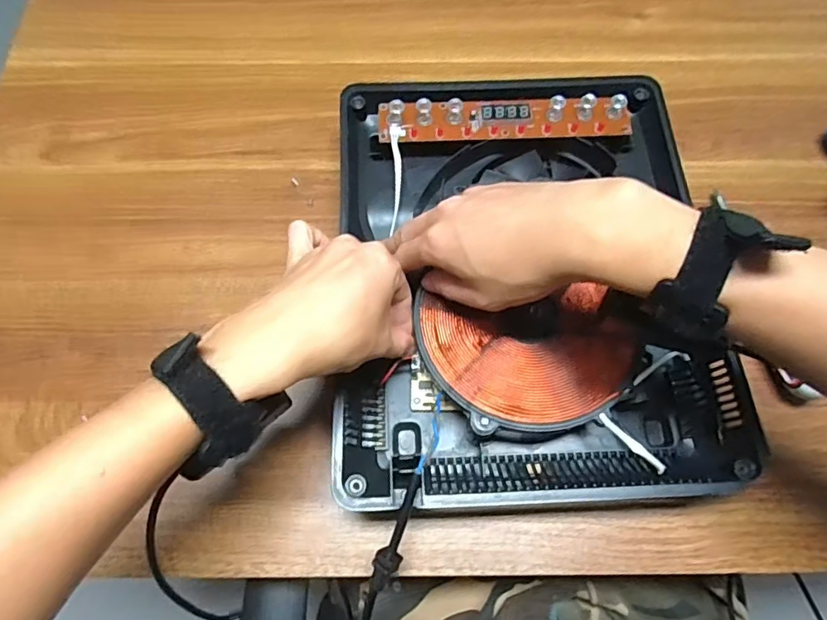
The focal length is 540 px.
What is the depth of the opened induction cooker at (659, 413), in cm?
41.3
